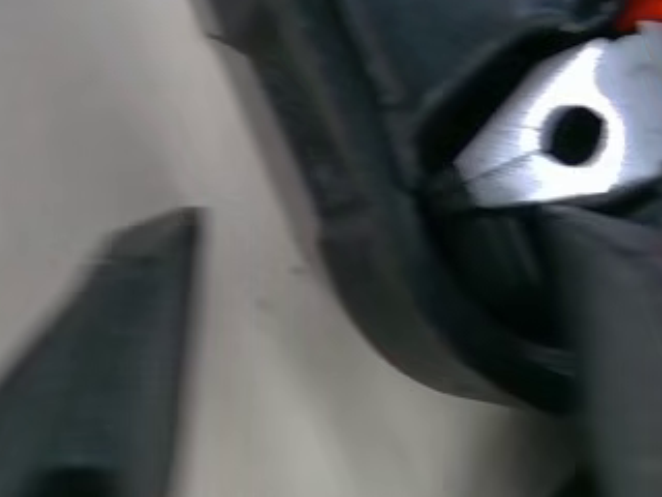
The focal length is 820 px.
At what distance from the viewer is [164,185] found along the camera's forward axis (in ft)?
0.369

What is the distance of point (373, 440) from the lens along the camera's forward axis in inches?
4.80

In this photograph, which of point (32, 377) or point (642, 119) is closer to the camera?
point (32, 377)

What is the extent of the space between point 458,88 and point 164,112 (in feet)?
0.135

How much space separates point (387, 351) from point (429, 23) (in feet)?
0.142

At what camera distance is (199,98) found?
116 mm

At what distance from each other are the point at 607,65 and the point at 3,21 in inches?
3.20

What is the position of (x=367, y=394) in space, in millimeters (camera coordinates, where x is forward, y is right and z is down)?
(122, 5, 21)

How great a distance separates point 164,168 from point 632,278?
0.204 feet

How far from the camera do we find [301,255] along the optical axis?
0.119 m

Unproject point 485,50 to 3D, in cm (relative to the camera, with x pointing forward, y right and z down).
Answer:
(10.4, 2.0, -2.6)

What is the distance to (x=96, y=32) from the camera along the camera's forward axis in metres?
0.112

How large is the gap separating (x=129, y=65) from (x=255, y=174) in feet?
0.077

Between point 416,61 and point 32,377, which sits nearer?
point 32,377

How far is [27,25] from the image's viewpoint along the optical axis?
108 mm

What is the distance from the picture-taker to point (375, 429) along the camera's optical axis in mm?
122

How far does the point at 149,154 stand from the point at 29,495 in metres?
0.060

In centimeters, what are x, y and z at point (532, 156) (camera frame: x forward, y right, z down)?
(10.4, 2.6, -1.2)

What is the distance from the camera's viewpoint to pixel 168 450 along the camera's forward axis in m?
0.083

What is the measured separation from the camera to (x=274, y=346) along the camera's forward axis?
0.117 m

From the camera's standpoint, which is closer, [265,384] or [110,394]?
[110,394]
